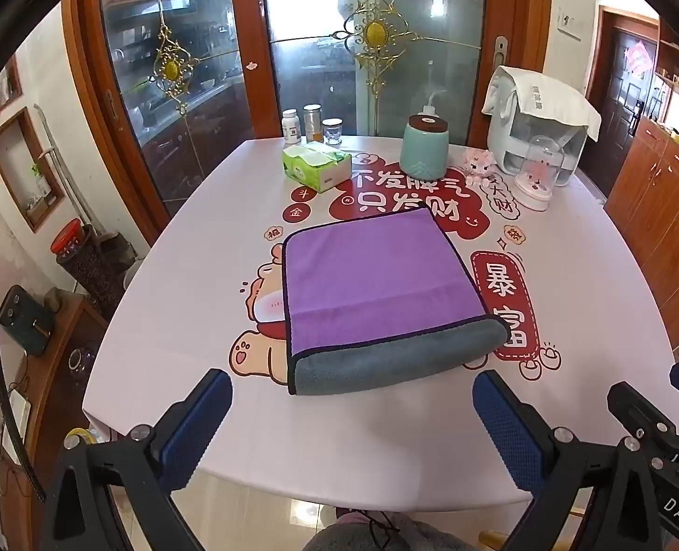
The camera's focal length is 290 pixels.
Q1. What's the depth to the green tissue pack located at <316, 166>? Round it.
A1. 56 cm

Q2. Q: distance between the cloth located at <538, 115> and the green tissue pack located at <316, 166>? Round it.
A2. 54 cm

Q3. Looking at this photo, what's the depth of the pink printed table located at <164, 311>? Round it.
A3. 43 cm

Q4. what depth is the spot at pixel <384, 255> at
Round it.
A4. 47 cm

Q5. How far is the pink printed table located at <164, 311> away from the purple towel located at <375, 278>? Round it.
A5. 36 cm

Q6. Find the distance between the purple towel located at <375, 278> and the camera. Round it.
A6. 44 cm

